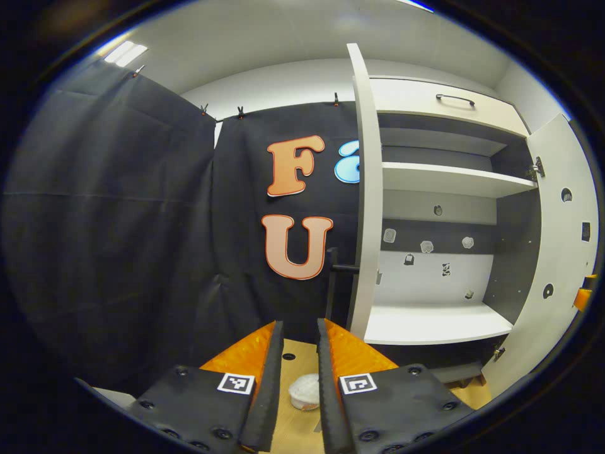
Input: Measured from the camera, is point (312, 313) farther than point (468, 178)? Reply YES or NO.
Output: YES.
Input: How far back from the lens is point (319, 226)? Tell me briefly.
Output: I'd estimate 32.9 inches.
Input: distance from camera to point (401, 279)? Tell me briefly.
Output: I'd estimate 26.4 inches.
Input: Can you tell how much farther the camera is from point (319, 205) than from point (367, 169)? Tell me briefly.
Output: By about 26.4 inches.
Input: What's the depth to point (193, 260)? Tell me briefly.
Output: That's 31.0 inches.
